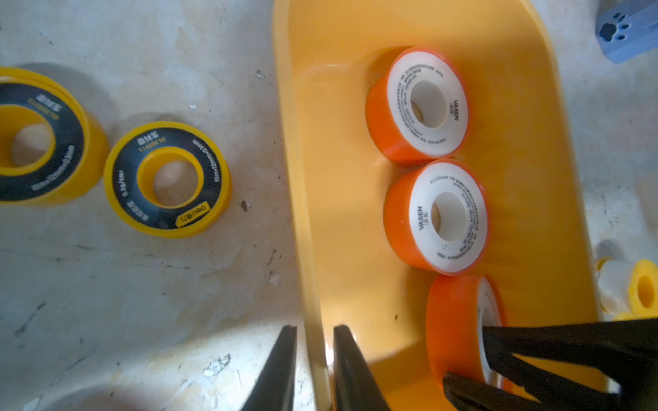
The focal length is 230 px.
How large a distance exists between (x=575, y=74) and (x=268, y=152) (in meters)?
0.346

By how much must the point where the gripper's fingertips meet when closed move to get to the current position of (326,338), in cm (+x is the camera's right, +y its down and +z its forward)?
(0.4, 2.6, 4.6)

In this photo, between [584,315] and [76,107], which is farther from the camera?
[584,315]

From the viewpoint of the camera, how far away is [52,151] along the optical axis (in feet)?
0.338

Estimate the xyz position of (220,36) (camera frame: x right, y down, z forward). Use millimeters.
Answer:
(-63, -100, 144)

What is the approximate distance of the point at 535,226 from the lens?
144 millimetres

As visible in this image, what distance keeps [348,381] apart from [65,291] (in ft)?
0.462

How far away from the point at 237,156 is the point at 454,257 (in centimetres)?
14.8

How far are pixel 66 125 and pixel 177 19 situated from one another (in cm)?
8.3

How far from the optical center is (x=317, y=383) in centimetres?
7.6

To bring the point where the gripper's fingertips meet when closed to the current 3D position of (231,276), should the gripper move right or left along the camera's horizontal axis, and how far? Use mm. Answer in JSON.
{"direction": "left", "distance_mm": 52}

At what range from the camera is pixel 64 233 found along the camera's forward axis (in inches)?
4.50

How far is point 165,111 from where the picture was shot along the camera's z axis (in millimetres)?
132

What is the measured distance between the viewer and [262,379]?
6.1 cm

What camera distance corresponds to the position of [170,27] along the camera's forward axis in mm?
137

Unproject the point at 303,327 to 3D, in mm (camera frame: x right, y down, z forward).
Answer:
(-10, 71, 144)

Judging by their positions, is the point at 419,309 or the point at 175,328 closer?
the point at 175,328

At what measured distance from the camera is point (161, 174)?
0.128 meters

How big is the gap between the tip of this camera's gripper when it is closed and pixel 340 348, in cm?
1.8

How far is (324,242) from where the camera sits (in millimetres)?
146

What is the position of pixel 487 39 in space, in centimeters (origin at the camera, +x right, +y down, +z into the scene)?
(10.6, -9.8, 14.5)

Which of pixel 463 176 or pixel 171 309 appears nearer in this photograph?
pixel 171 309

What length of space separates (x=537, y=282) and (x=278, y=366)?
0.169 metres

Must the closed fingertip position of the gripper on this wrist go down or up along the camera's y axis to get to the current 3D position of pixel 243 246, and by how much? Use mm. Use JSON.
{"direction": "up", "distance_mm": 28}
